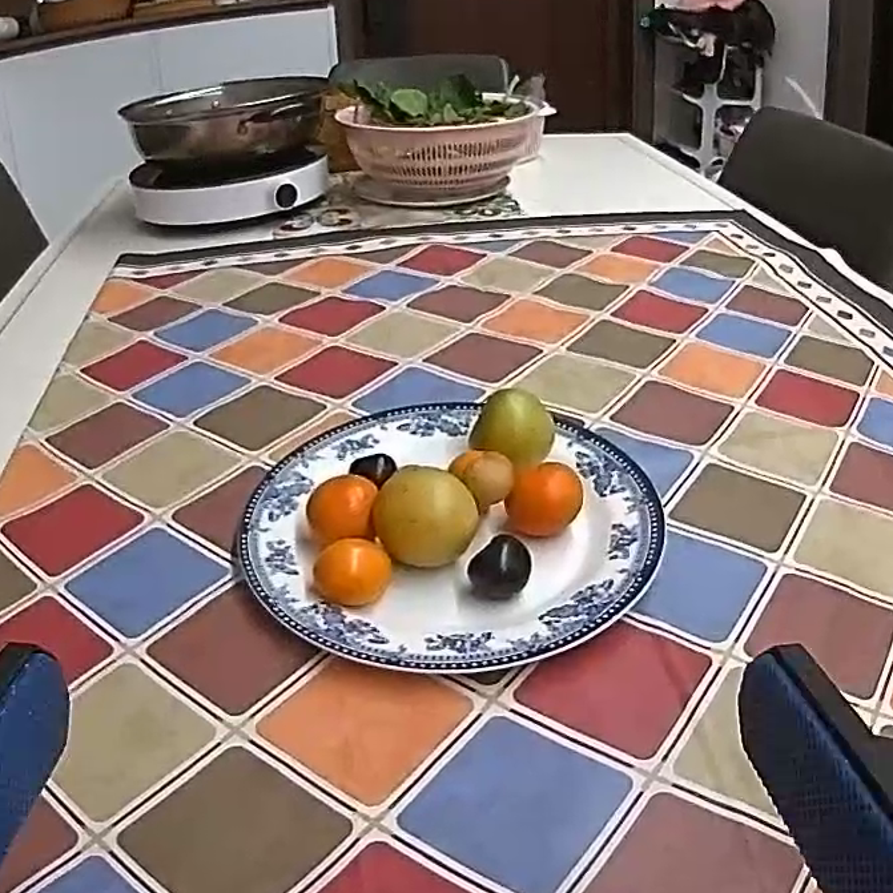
(1) Moving the blue-and-white plate at (594,568) which way, right or left, would make it less off-centre in the picture?
Solution: left
(2) Would the blue-and-white plate at (594,568) sit on the left once the photo is rotated through 180 degrees?
Solution: yes
